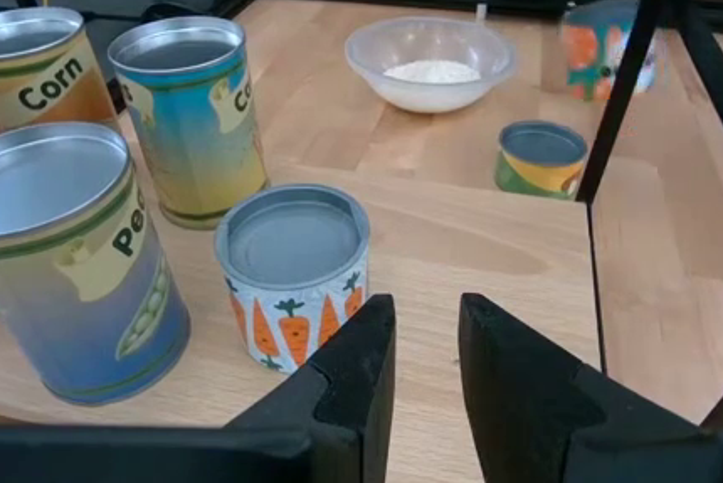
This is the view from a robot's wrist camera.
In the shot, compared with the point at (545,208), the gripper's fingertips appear lower.
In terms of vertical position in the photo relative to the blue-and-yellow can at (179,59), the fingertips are further down.
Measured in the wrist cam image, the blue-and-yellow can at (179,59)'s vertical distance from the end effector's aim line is 1.5 inches up.
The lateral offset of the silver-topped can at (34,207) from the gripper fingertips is 4.9 inches left.
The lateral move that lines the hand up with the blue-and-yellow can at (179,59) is 4.3 inches left.
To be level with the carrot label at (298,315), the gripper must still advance 3.4 inches.
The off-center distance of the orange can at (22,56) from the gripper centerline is 7.2 inches left.
